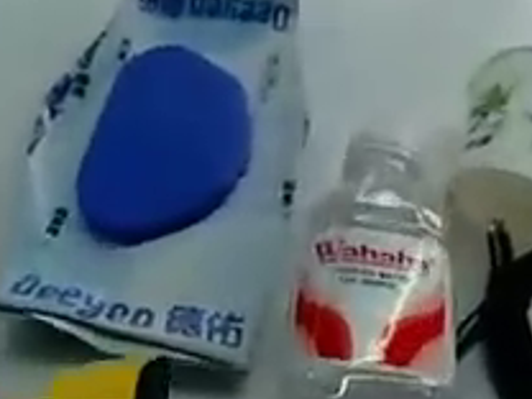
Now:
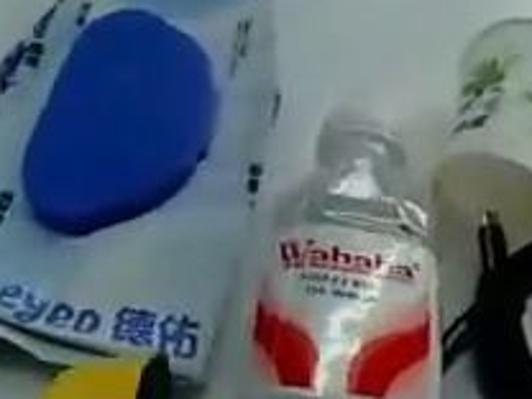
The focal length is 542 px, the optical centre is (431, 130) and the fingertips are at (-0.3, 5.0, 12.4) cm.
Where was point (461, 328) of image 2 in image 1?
[474, 321]
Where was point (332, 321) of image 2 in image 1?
[363, 305]
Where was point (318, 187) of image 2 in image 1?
[346, 198]
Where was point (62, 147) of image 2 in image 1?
[113, 167]
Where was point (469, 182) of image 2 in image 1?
[478, 194]
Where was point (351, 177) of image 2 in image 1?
[375, 189]
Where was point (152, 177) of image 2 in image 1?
[196, 193]
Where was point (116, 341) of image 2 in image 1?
[169, 333]
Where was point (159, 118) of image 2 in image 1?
[200, 142]
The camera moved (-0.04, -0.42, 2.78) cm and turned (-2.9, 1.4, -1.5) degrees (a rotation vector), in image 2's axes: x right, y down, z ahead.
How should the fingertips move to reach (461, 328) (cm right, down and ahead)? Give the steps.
Match in image 1: (474, 321)
Lens distortion: small
Without the rotation = (474, 321) rotated by (2.9, -1.4, 1.5) degrees = (456, 291)
Shift in y = 291 - 328 = -37 px
Pixels from centre = 291 - 130 = 161 px
Depth = (focal length · move down - pixels from centre · move ahead) / shift = (542 · (-0.42) - 161 · 2.78) / (-37) = (-227.64 - 447.58) / (-37) = -675.22 / (-37) = 18.2 cm
Right of the camera ≈ 1.1 cm
Down from the camera ≈ 7.0 cm
Offset = (right, down, depth) - fingertips = (1.1, 7.0, 18.2) - (-0.3, 5.0, 12.4) = (1.4, 2.0, 5.8) cm
Would the fingertips close on that exact spot? no
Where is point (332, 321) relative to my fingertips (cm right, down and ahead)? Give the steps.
Match in image 1: (363, 305)
Lens distortion: noticeable, but triangulation still works here
Without the rotation = (363, 305) rotated by (2.9, -1.4, 1.5) degrees = (346, 274)
Shift in y = 274 - 321 = -47 px
Pixels from centre = 274 - 130 = 144 px
Depth = (focal length · move down - pixels from centre · move ahead) / shift = (542 · (-0.42) - 144 · 2.78) / (-47) = (-227.64 - 400.32) / (-47) = -627.96 / (-47) = 13.4 cm
Right of the camera ≈ -2.6 cm
Down from the camera ≈ 5.0 cm
Offset = (right, down, depth) - fingertips = (-2.6, 5.0, 13.4) - (-0.3, 5.0, 12.4) = (-2.3, 0.0, 1.0) cm
Would the fingertips close on that exact spot? maybe
